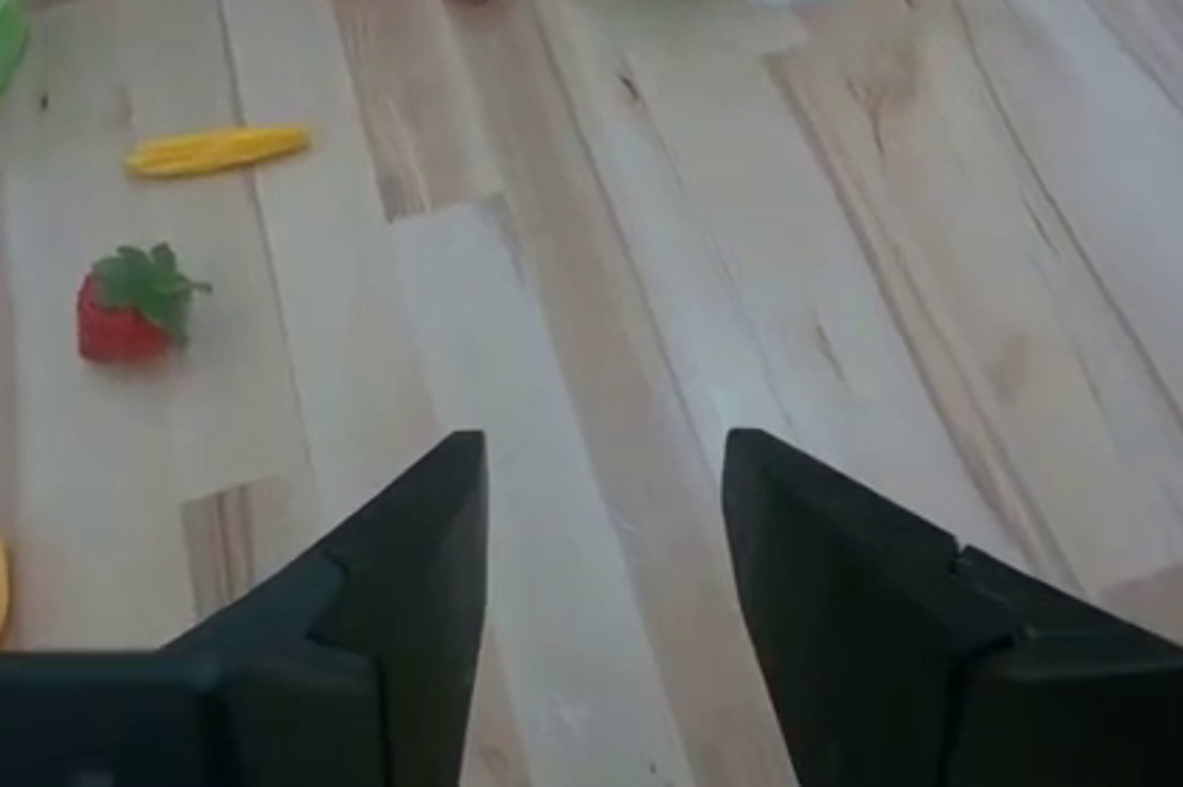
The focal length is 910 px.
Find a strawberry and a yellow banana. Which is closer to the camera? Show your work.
Strawberry: at (135, 289), depth: about 29.5 cm
Yellow banana: at (197, 152), depth: about 34.1 cm
Comparison: 29.5 < 34.1
Answer: strawberry
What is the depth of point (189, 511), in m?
0.294
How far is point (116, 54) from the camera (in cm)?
37.0
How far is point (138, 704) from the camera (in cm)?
3.5
